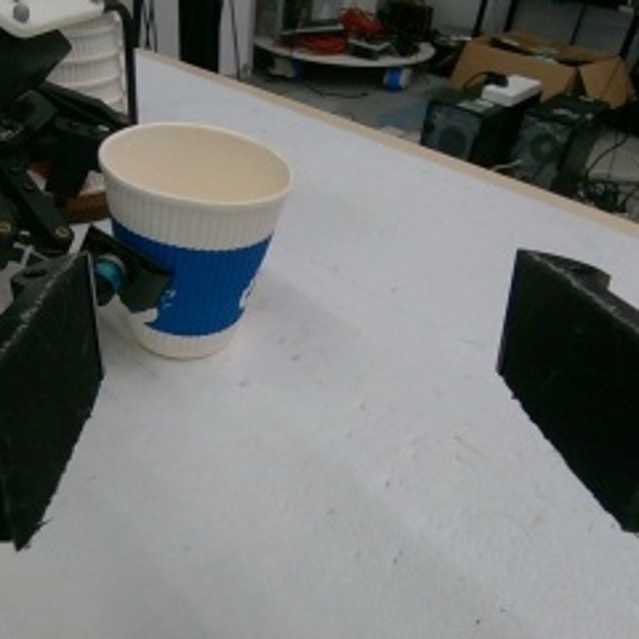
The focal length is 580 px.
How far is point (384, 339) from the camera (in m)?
0.30
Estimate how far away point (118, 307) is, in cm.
31.3
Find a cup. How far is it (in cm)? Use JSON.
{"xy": [198, 182], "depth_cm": 28.2}
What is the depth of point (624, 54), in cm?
248.4
